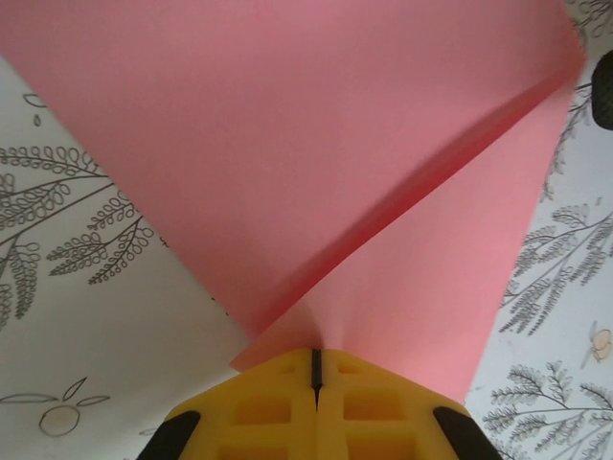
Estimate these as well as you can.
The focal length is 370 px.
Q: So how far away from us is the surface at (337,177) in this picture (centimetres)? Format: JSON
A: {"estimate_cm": 9.7}
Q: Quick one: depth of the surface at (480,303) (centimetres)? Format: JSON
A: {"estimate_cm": 12.1}
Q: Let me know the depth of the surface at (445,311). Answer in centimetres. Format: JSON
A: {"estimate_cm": 11.6}
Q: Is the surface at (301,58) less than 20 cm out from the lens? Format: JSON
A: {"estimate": true}
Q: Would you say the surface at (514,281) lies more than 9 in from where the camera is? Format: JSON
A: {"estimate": false}
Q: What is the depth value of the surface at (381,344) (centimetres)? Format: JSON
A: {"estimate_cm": 10.8}
